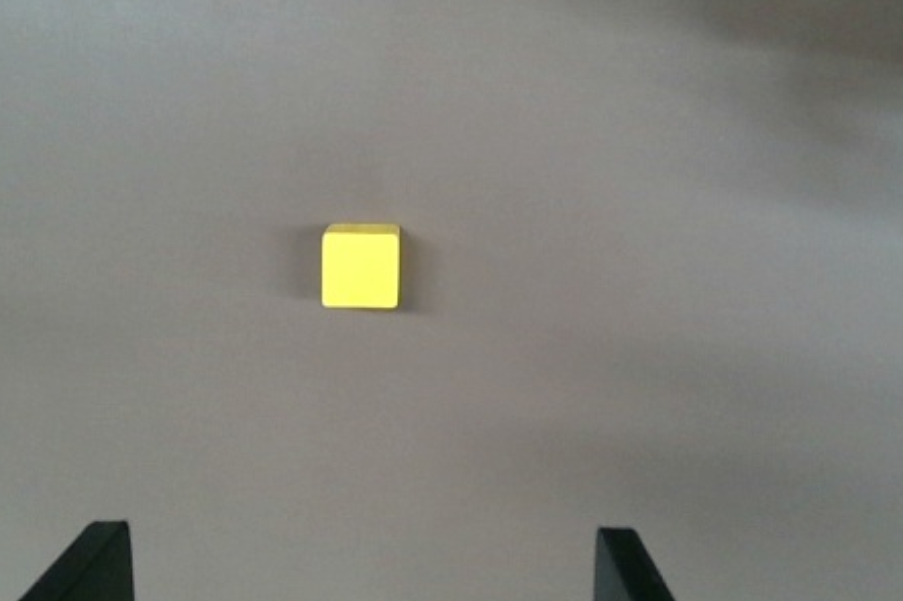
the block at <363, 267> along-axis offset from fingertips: 35.3 centimeters
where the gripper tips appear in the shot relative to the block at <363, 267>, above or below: below
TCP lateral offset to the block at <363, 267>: left 2.4 centimeters
